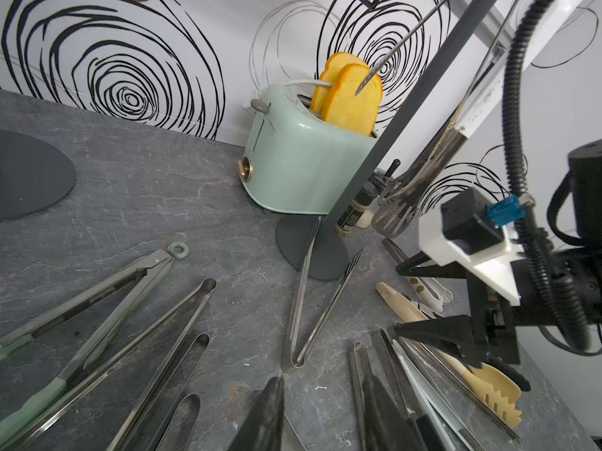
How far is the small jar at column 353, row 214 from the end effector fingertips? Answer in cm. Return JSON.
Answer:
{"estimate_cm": 41.1}
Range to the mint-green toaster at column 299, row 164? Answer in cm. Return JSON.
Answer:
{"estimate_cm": 39.3}
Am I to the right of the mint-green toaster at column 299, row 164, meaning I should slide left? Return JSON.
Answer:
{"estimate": true}
